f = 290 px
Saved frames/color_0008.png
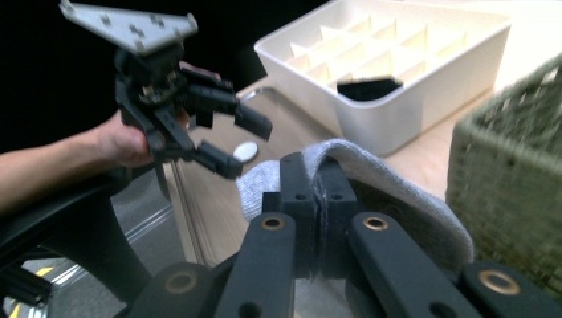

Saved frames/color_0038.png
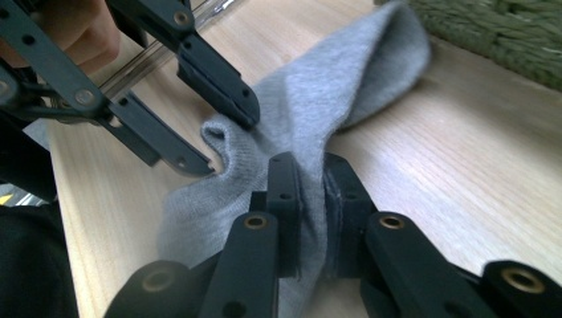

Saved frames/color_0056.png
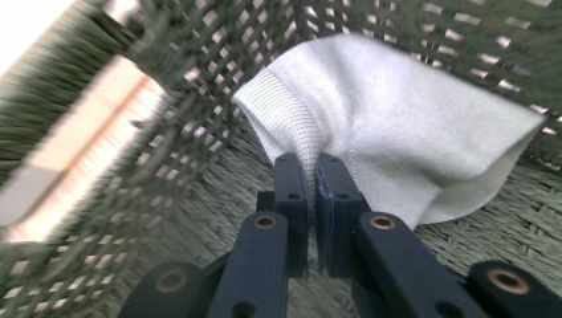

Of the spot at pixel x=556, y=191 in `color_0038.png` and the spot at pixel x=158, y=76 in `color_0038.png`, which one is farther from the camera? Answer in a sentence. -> The spot at pixel x=158, y=76 in `color_0038.png` is deeper.
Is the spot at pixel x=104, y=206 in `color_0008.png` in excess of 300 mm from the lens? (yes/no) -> Yes
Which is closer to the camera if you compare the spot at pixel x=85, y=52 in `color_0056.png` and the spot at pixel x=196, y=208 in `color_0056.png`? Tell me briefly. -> Looks like the spot at pixel x=85, y=52 in `color_0056.png`.
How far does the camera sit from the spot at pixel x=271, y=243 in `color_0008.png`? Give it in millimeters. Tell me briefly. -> Roughly 61 mm.
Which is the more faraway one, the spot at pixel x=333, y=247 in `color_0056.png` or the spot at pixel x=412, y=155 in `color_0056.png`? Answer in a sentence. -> That would be the spot at pixel x=412, y=155 in `color_0056.png`.
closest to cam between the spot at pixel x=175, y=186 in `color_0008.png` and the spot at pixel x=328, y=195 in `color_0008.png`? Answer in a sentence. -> The nearer one is the spot at pixel x=328, y=195 in `color_0008.png`.
